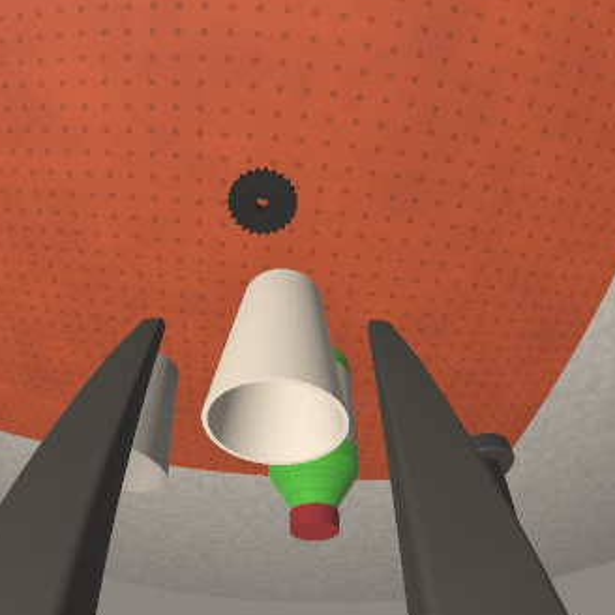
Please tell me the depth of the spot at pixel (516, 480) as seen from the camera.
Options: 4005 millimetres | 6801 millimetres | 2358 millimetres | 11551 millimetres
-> 2358 millimetres
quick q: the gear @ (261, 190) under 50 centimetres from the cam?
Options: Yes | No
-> Yes
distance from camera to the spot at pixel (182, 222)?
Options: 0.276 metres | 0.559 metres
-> 0.276 metres
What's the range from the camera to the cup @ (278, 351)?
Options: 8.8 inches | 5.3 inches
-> 8.8 inches
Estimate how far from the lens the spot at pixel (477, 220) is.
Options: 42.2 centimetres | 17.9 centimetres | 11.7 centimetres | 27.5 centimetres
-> 27.5 centimetres
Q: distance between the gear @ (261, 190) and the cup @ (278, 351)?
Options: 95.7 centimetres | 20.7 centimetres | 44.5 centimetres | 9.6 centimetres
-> 9.6 centimetres
